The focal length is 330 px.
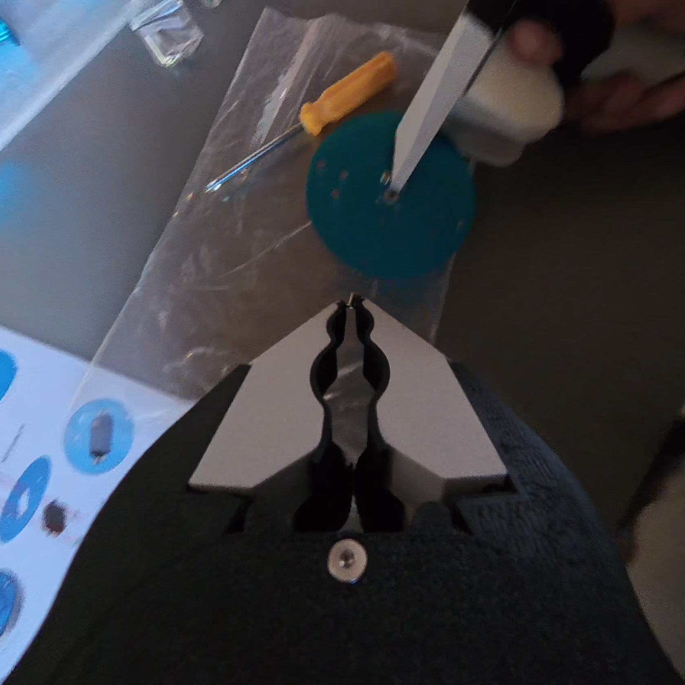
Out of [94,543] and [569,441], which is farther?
[569,441]

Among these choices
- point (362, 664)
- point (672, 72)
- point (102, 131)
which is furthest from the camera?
point (102, 131)

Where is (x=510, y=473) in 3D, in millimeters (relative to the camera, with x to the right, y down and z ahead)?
(34, 26, 66)

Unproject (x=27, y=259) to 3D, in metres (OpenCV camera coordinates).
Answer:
(-0.197, -0.053, 0.213)

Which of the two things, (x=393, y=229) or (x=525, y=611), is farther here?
(x=393, y=229)

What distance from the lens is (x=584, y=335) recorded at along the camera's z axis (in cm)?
16.8

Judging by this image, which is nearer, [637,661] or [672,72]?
[637,661]

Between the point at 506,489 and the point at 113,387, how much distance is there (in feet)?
0.67

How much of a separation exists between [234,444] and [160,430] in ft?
0.44

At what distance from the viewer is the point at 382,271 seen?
0.486ft

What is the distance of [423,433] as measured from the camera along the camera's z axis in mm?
75

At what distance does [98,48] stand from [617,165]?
36.4cm

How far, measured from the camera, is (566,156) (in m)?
0.19

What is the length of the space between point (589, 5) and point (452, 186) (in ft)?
0.25

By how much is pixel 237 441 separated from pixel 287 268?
0.14 metres

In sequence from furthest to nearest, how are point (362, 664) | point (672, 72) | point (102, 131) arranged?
point (102, 131), point (672, 72), point (362, 664)

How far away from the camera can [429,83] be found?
0.430 feet

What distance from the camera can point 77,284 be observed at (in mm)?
206

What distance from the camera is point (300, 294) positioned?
189 millimetres

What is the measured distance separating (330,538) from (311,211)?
0.13 metres

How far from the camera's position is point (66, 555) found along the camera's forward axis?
17.5 cm

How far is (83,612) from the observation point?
0.05m

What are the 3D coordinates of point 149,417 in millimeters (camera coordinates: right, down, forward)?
(-104, 40, 185)
